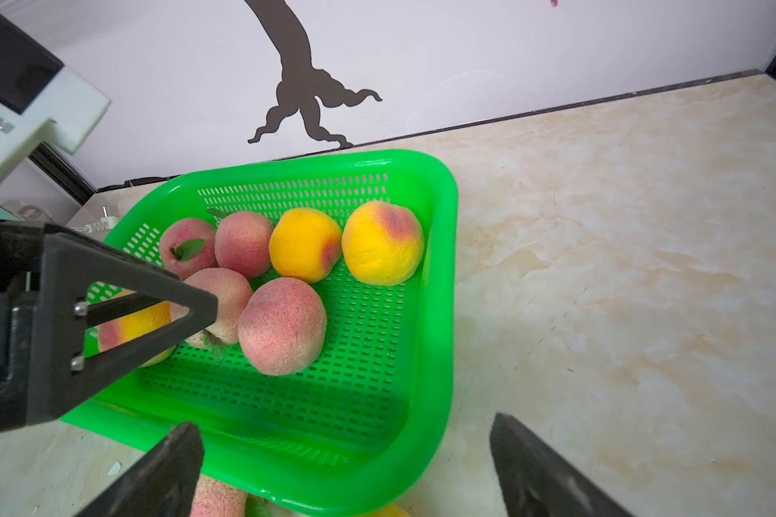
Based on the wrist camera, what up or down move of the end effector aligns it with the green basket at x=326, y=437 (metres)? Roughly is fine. 0.14 down
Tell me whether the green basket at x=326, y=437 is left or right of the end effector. left
